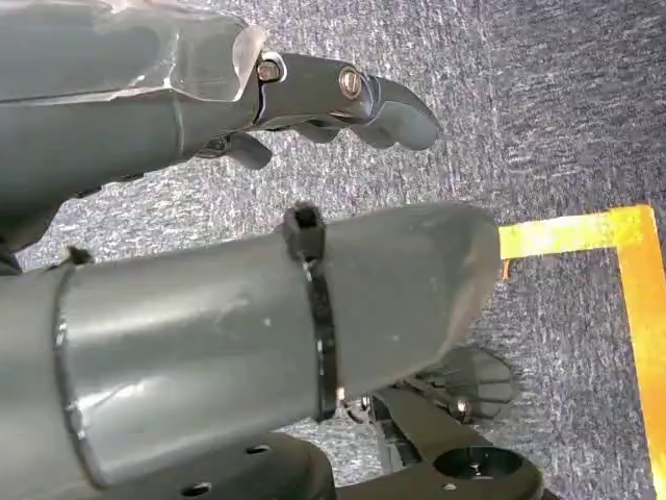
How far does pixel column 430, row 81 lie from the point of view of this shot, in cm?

64.2 centimetres

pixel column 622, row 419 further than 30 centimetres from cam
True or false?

True

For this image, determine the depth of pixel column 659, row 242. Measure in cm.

53.4 centimetres

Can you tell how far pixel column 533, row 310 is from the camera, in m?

0.580 metres

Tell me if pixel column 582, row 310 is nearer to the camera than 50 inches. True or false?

True

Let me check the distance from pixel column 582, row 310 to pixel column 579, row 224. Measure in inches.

4.3 inches

